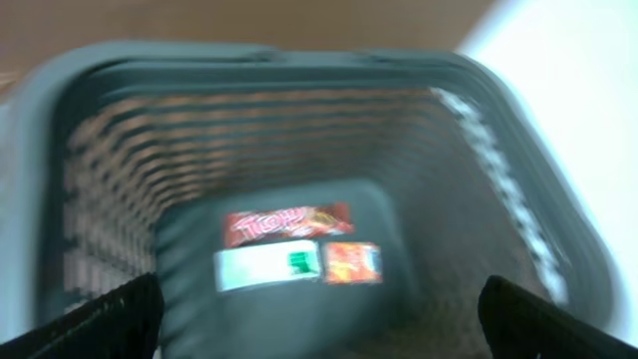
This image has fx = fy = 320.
**How much distance separates the camera from the spot at pixel (324,328) (mm)?**
421 mm.

**How much distance separates the camera from the spot at pixel (524,217) (mm)?**
332 mm.

**How much distance separates the camera from the spot at pixel (237,172) (mm)?**
409 mm.

**How much distance separates the camera from the spot at pixel (395,228) (mm)?**
519 mm.

**How much distance separates the camera from the spot at pixel (117,166) (mm)?**
292 mm.

